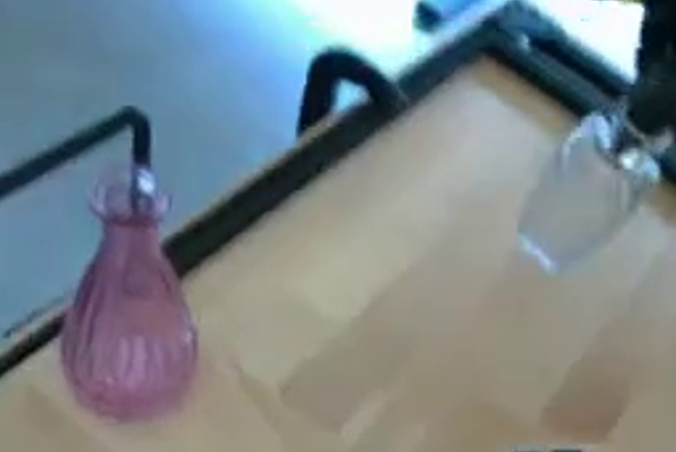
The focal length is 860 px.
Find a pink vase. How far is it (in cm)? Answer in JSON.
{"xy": [128, 331], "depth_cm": 42.1}
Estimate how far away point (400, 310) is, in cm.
60.5
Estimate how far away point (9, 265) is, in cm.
146.7
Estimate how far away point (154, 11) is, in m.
1.907
